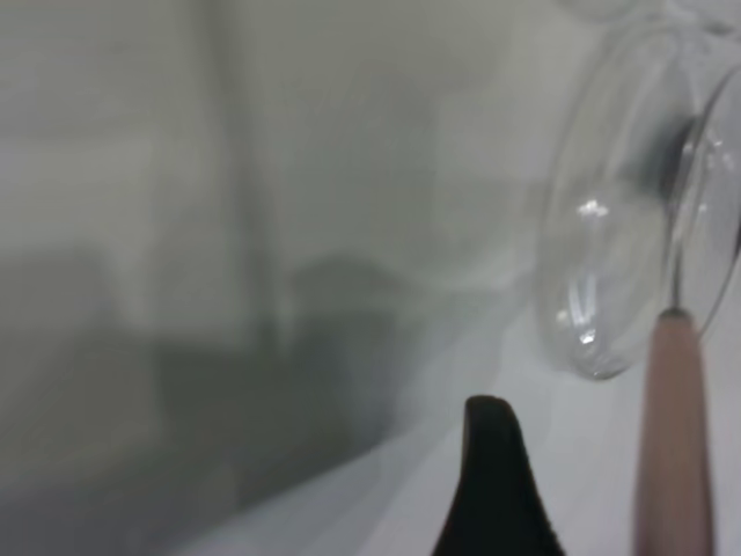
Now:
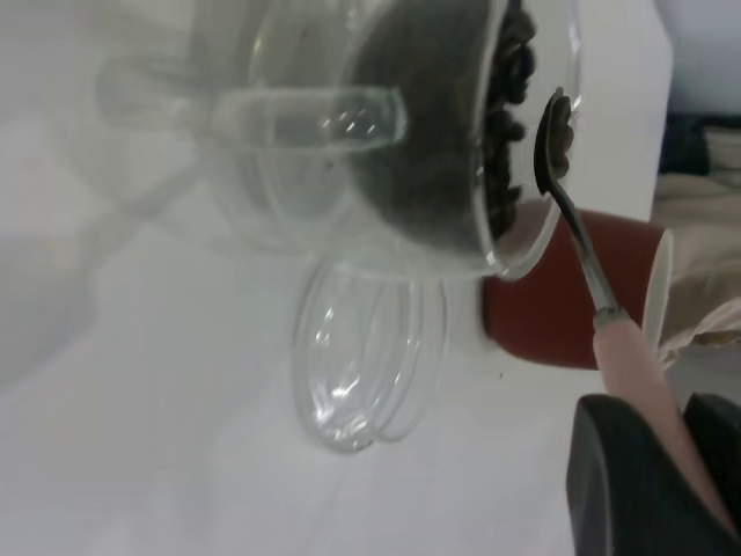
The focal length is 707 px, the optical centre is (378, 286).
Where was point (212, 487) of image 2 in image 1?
[404, 392]
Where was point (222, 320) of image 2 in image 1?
[442, 109]
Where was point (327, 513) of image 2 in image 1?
[542, 451]
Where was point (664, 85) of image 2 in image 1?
out of view
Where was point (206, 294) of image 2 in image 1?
[422, 52]
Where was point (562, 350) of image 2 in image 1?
out of view
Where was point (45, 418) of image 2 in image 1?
[137, 220]
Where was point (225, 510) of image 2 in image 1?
[418, 431]
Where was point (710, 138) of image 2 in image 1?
out of view
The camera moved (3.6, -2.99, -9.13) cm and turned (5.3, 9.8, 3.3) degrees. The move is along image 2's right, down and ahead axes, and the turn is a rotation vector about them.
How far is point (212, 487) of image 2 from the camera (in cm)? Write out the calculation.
In image 1: (404, 392)
Lens distortion: small
With the camera's turn undone = (404, 392) rotated by (-5.3, -9.8, -3.3) degrees = (290, 463)
Disparity in x = 290 - 212 = 78 px
Pixels from centre = 290 - 378 = -88 px
Depth = (focal length × move right - pixels from centre × move ahead) / disparity = (707 × 3.6 - (-88) × (-9.13)) / 78 = (2545.2 - 803.44) / 78 = 1741.76 / 78 = 22.3 cm
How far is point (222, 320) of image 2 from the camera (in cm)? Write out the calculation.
In image 1: (442, 109)
Lens distortion: small
With the camera's turn undone = (442, 109) rotated by (-5.3, -9.8, -3.3) degrees = (312, 177)
Disparity in y = 177 - 320 = -143 px
Pixels from centre = 177 - 286 = -109 px
Depth = (focal length × move down - pixels from centre × move ahead) / disparity = (707 × (-2.99) - (-109) × (-9.13)) / (-143) = (-2113.93 - 995.17) / (-143) = -3109.1 / (-143) = 21.7 cm
